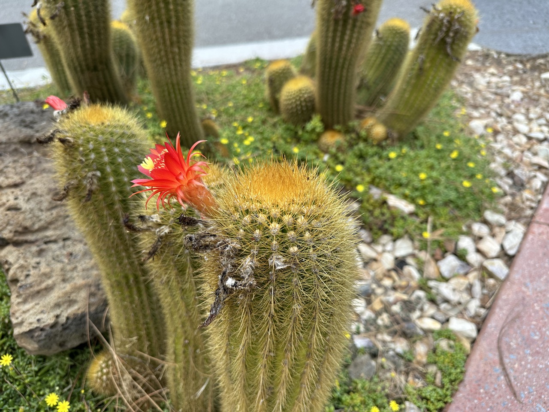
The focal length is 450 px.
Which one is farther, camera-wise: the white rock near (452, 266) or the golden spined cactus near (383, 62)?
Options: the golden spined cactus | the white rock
the golden spined cactus

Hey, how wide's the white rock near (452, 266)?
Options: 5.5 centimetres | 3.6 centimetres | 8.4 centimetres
3.6 centimetres

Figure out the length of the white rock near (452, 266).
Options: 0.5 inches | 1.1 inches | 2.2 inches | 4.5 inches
2.2 inches

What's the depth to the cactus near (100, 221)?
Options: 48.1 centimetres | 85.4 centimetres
48.1 centimetres

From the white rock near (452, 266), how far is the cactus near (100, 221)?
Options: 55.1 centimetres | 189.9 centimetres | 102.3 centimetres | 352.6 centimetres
55.1 centimetres

